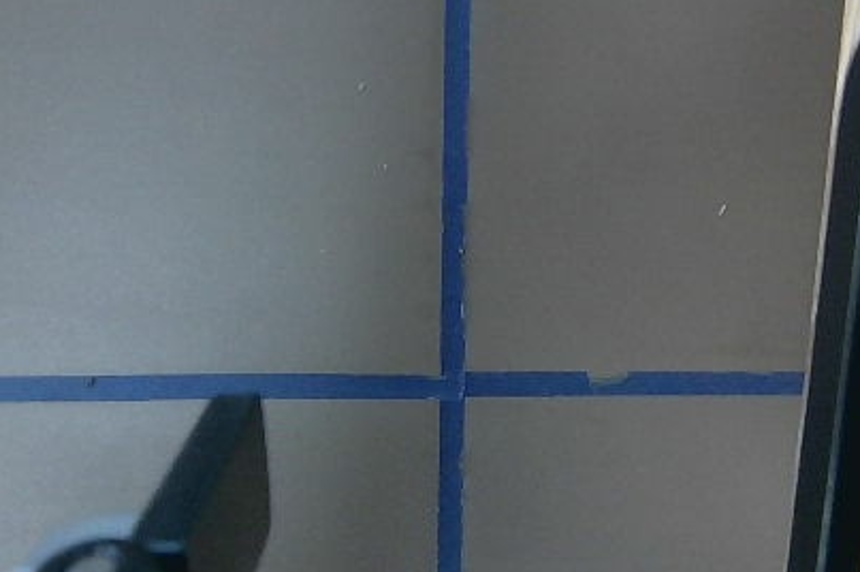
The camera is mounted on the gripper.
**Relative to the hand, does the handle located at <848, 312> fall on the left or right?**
right

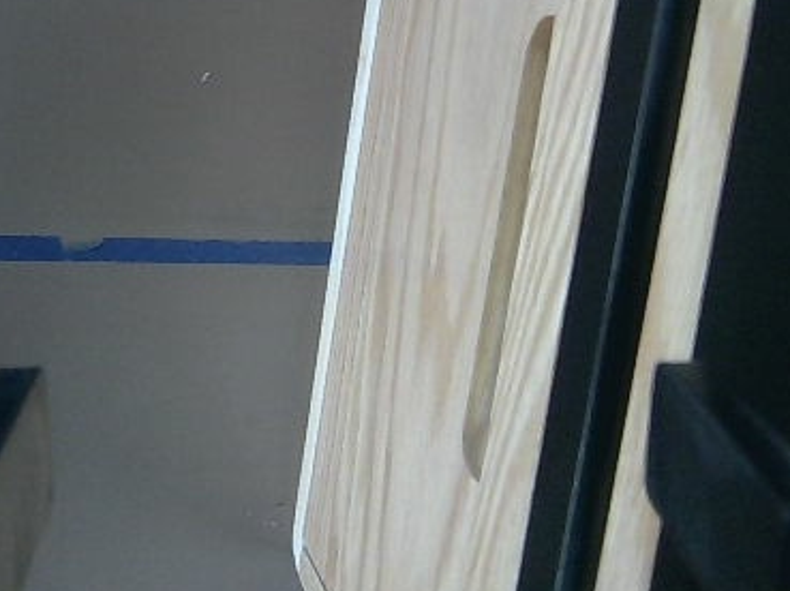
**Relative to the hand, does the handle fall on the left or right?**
right

